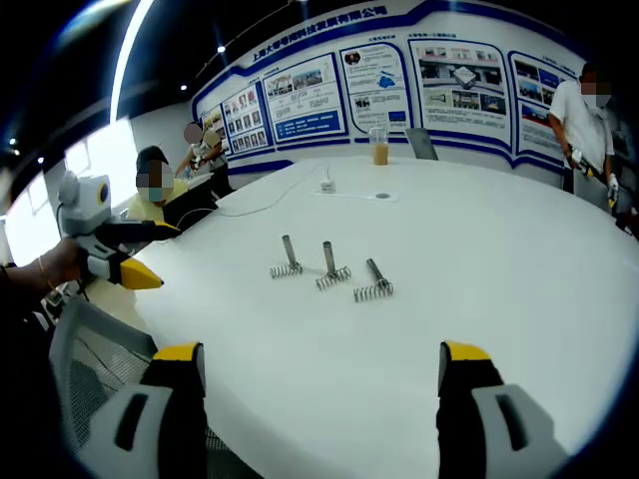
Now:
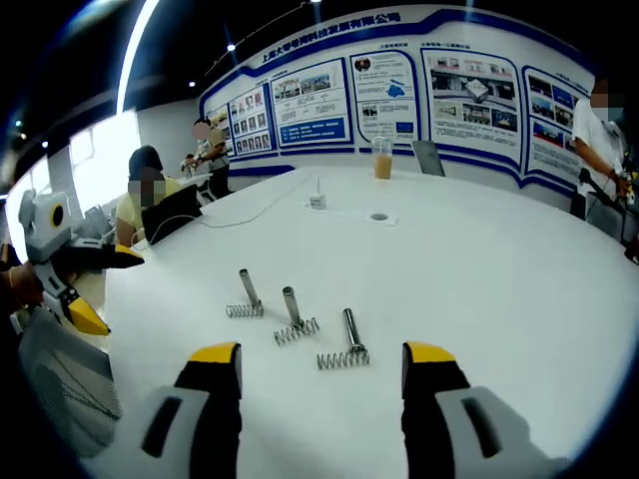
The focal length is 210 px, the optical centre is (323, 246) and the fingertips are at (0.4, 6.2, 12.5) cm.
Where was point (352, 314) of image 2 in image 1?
[374, 262]
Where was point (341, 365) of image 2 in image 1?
[372, 296]
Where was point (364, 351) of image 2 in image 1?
[388, 284]
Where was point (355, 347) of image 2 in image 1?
[381, 281]
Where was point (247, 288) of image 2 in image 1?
[288, 252]
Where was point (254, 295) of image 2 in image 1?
[293, 258]
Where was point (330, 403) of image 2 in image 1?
[369, 324]
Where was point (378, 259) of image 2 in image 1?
[388, 227]
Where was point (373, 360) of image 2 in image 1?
[395, 292]
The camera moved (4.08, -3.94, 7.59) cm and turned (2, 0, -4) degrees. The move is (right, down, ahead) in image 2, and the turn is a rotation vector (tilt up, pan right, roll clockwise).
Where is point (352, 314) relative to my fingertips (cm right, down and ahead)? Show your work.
Same point in image 1: (374, 262)
Lens distortion: small
Without the rotation = (374, 262) rotated by (-2, 0, 4) degrees = (373, 273)
Disparity in y = 273 - 314 = -41 px
Pixels from centre = 273 - 246 = 27 px
Depth = (focal length × move down - pixels from centre × move ahead) / disparity = (210 × (-3.94) - 27 × 7.59) / (-41) = (-827.4 - 204.93) / (-41) = -1032.33 / (-41) = 25.2 cm
Right of the camera ≈ 3.7 cm
Down from the camera ≈ 8.4 cm
From the fingertips = (right, down, depth) - fingertips = (3.7, 8.4, 25.2) - (0.4, 6.2, 12.5) = (3.3, 2.2, 12.7) cm
Between the fingers? no
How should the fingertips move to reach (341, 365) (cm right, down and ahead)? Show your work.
Same point in image 1: (372, 296)
Lens distortion: too large to triangulate
Depth by eye ≈ 18.6 cm
Right of the camera ≈ 1.9 cm
Down from the camera ≈ 11.9 cm
From the fingertips = (right, down, depth) - fingertips = (1.9, 11.9, 18.6) - (0.4, 6.2, 12.5) = (1.5, 5.7, 6.1) cm
Between the fingers? no
